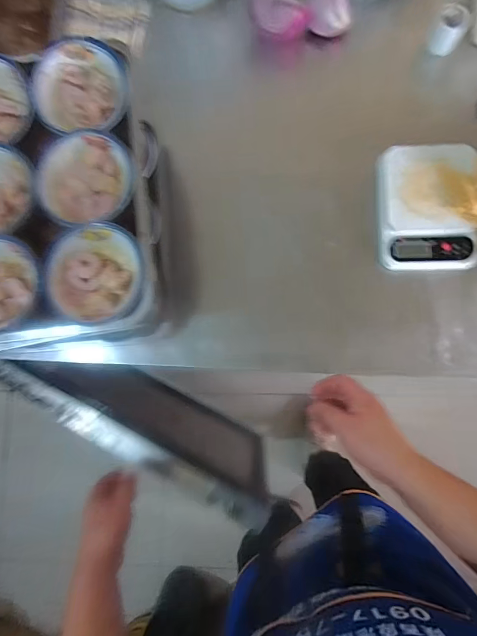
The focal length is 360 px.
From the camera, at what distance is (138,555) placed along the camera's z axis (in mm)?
1205

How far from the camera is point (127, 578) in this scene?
1164mm

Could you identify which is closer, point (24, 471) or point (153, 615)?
point (153, 615)

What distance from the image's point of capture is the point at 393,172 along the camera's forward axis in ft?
1.917

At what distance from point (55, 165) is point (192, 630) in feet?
4.020

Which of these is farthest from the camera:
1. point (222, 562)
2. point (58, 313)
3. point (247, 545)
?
point (222, 562)

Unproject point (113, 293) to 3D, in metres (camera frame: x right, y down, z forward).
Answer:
(-0.155, -0.031, 0.449)

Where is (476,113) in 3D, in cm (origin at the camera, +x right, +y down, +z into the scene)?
(39.2, -33.7, 60.7)

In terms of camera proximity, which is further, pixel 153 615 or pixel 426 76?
pixel 153 615

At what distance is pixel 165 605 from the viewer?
1.060 m

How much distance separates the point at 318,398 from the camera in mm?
460

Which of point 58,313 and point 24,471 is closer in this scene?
point 58,313

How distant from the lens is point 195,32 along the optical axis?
0.768 m

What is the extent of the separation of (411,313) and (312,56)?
50.4cm

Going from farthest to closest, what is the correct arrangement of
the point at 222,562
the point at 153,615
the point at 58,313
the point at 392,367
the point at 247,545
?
the point at 222,562 > the point at 153,615 > the point at 247,545 > the point at 392,367 > the point at 58,313

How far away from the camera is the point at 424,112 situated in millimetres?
624

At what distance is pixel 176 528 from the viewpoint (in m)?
1.271

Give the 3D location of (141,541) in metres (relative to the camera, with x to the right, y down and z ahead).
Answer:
(-0.329, 0.752, 1.220)

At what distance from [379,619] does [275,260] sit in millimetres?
478

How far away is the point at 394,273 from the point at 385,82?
0.361m

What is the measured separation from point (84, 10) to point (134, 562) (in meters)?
1.456

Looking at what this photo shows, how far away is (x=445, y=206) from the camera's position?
1.873 ft

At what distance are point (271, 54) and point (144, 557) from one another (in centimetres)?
144.4
